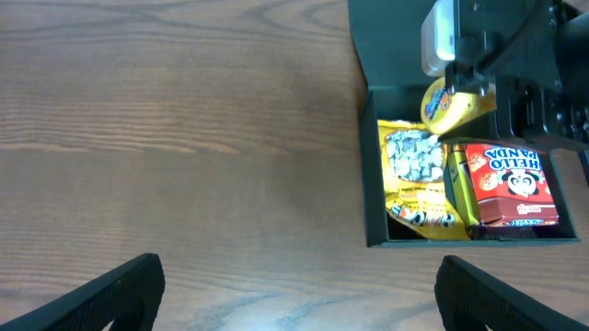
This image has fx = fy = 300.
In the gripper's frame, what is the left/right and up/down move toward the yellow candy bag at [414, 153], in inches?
5.8 inches to the right, then 3.1 inches down

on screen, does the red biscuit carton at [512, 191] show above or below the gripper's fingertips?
above

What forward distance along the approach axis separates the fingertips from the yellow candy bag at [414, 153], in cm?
27.5 centimetres

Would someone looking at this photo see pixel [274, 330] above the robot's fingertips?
no

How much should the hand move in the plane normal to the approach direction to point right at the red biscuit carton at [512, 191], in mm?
227 millimetres to the right, then 90 millimetres down

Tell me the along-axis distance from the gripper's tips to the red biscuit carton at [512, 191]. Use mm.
199 millimetres

